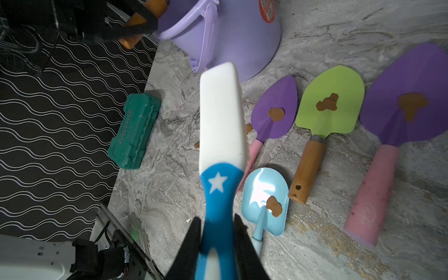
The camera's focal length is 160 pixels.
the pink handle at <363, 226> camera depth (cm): 15.5
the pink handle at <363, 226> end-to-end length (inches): 4.1
